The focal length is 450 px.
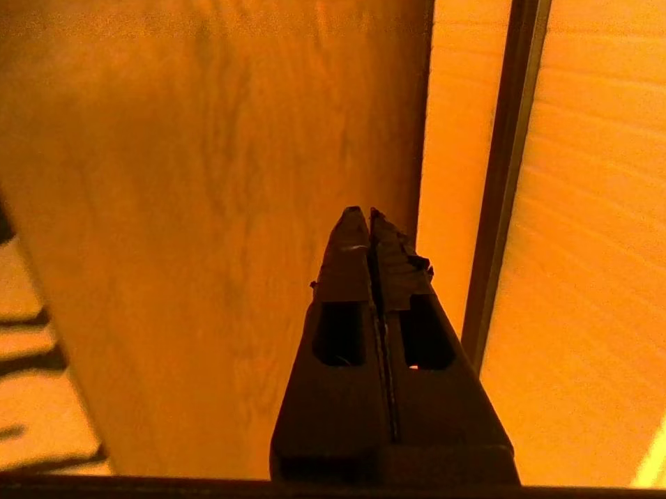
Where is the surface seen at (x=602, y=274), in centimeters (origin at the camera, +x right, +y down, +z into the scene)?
(16.0, 1.5, 26.7)

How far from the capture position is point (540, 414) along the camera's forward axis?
13.25 inches

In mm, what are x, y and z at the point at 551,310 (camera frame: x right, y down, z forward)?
(151, 42, 311)

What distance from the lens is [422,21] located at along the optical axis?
52.6 centimetres

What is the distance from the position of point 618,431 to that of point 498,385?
0.116 m

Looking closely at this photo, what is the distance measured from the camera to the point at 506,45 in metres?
0.297

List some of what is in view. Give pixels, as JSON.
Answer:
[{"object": "slot handle", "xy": [505, 173]}]

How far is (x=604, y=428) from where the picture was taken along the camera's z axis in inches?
11.01

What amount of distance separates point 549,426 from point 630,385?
89 mm

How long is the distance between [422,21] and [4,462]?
2.625ft

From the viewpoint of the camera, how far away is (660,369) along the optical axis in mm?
238

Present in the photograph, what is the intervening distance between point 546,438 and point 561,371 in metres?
0.061

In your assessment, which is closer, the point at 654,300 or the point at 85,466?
the point at 654,300

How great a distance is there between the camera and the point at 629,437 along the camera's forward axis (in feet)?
0.862

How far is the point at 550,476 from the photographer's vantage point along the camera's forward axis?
33.4 centimetres

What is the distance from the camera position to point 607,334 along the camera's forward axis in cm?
26.7
